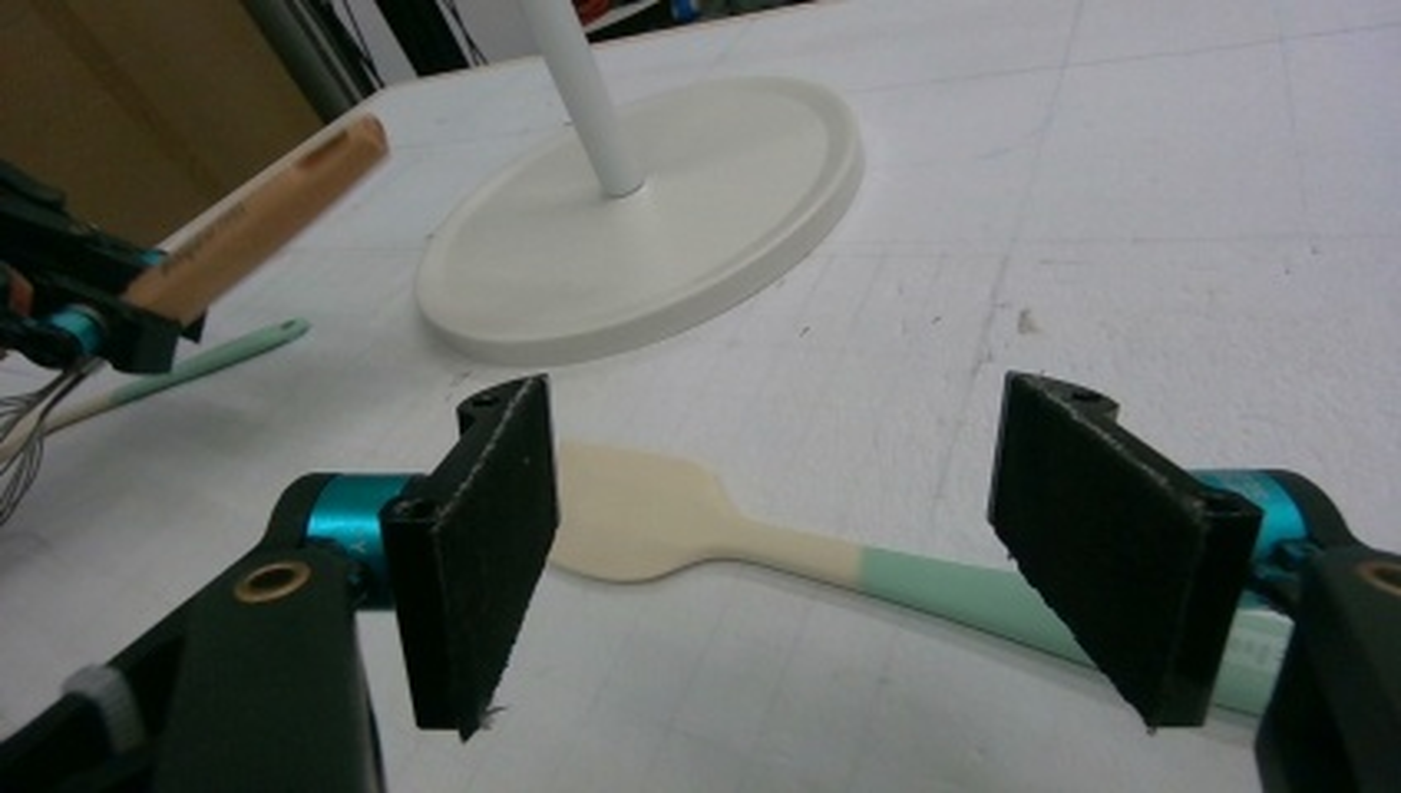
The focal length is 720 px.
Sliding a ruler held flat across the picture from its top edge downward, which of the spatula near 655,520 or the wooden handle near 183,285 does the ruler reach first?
the wooden handle
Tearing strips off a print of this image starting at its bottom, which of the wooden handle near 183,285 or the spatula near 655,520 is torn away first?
the spatula
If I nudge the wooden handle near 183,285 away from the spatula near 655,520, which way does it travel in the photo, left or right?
left
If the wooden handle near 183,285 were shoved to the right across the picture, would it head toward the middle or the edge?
the middle
